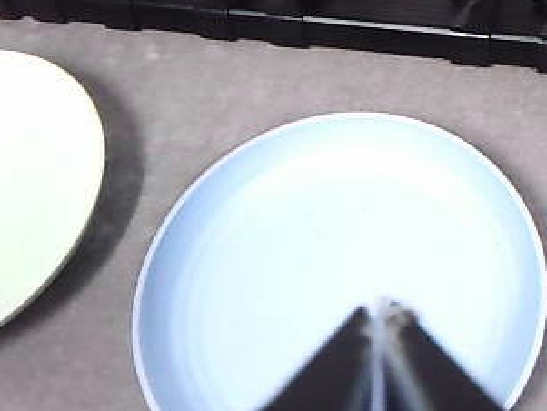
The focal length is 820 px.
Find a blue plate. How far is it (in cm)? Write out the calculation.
Position in the image: (340, 213)
Endpoints: (135, 306), (539, 241)
Apparent span = √((539 − 135)² + (306 − 241)²) = 409 px
Real span ≈ 20.3 cm
Distance = focal length × real span / apparent span = 820 × 20.3 / 409 = 40.7 cm
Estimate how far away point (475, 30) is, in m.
0.461
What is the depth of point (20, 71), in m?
0.498
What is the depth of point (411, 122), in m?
0.440
